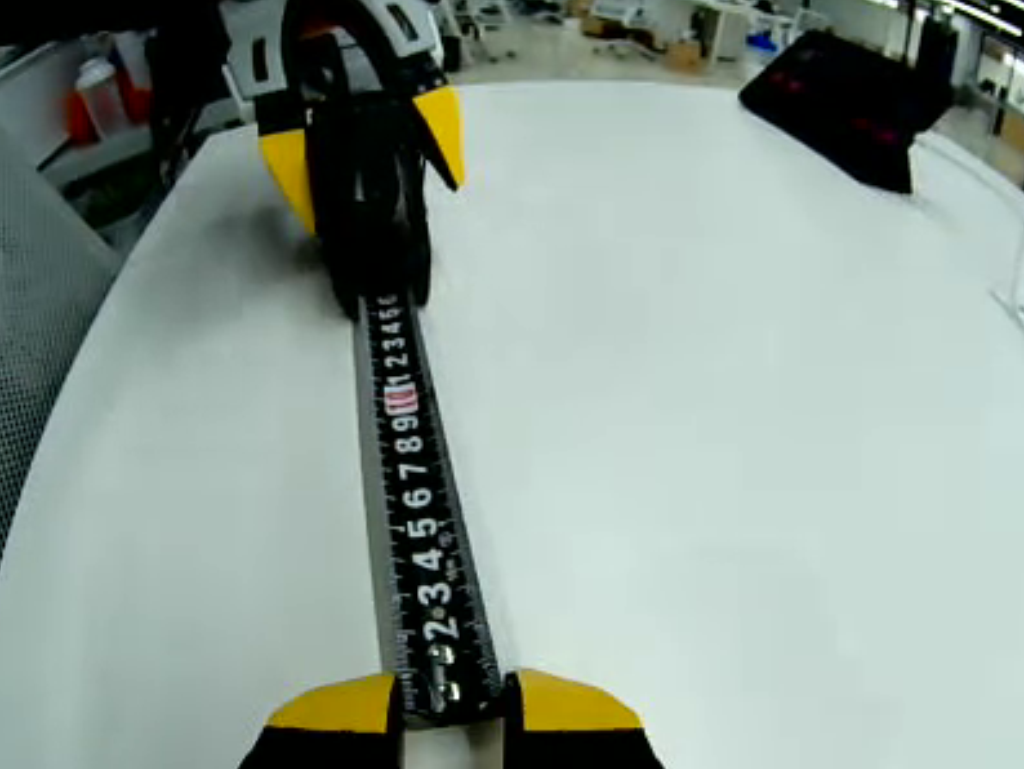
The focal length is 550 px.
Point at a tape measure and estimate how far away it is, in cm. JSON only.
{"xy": [439, 656], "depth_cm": 11.7}
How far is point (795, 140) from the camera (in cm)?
38.8
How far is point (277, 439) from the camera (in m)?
0.183
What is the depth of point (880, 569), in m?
0.130
